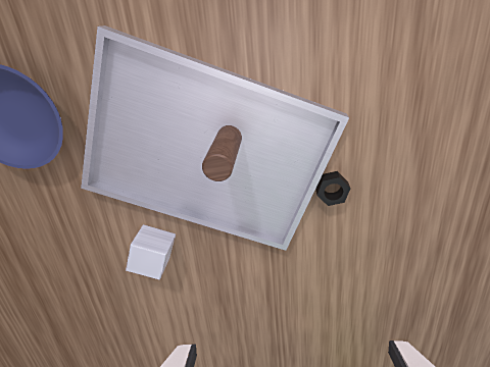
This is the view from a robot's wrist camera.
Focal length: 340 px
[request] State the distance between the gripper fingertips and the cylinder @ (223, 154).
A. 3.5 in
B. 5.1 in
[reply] B
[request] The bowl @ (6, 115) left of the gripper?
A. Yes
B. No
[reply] A
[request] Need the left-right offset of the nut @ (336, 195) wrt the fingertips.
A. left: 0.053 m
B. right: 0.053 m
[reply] B
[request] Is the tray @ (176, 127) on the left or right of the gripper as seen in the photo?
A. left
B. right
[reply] A
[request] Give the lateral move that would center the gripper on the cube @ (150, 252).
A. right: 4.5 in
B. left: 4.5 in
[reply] B
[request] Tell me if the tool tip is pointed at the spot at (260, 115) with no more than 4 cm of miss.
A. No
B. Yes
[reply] A
